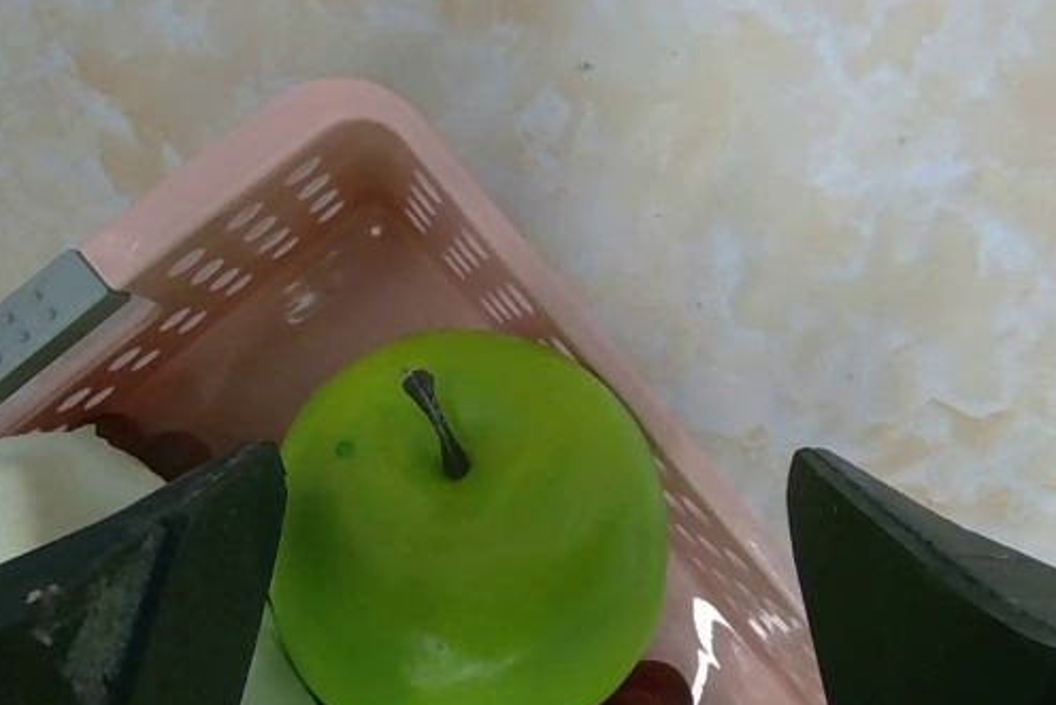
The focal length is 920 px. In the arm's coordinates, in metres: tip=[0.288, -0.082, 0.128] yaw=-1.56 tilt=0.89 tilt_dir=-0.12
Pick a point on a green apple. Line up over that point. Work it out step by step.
Green apple: at (471, 565)
Where the gripper would land: (521, 467)
Offset right in the image ≈ -0.008 m
Offset up in the image ≈ -0.015 m
Image right, in the arm's axes = (cos(yaw), sin(yaw)) = (cos(-1.56), sin(-1.56)) = (0.011, -1.000)
Image up, in the arm's axes = (-sin(yaw), cos(yaw)) = (1.000, 0.011)
Move = offset right × image right + offset up × image up = -0.008 × (0.011, -1.000) + (-0.015) × (1.000, 0.011) = (-0.015, 0.008) m
Target = tip + move = (0.288, -0.082) + (-0.015, 0.008) = (0.273, -0.074) m
Distance to move = √((-0.015)² + 0.008²) = 0.017 m
Lined up already (within 0.02 m)? 0.017 < 0.02, so yes
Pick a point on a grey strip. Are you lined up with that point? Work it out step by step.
Grey strip: at (64, 301)
Where the gripper would land: (521, 467)
Offset right in the image ≈ -0.081 m
Offset up in the image ≈ 0.029 m
Image right, in the arm's axes = (cos(yaw), sin(yaw)) = (cos(-1.56), sin(-1.56)) = (0.011, -1.000)
Image up, in the arm's axes = (-sin(yaw), cos(yaw)) = (1.000, 0.011)
Move = offset right × image right + offset up × image up = -0.081 × (0.011, -1.000) + 0.029 × (1.000, 0.011) = (0.028, 0.081) m
Target = tip + move = (0.288, -0.082) + (0.028, 0.081) = (0.316, -0.001) m
Distance to move = √(0.028² + 0.081²) = 0.086 m
Lined up (within 0.02 m)? 0.086 ≥ 0.02, so no
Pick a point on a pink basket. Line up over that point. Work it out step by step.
Pink basket: at (322, 258)
Where the gripper would land: (521, 467)
Offset right in the image ≈ -0.040 m
Offset up in the image ≈ 0.046 m
Image right, in the arm's axes = (cos(yaw), sin(yaw)) = (cos(-1.56), sin(-1.56)) = (0.011, -1.000)
Image up, in the arm's axes = (-sin(yaw), cos(yaw)) = (1.000, 0.011)
Move = offset right × image right + offset up × image up = -0.040 × (0.011, -1.000) + 0.046 × (1.000, 0.011) = (0.046, 0.041) m
Target = tip + move = (0.288, -0.082) + (0.046, 0.041) = (0.334, -0.041) m
Distance to move = √(0.046² + 0.041²) = 0.062 m
Lined up already (within 0.02 m)? 0.062 ≥ 0.02, so no
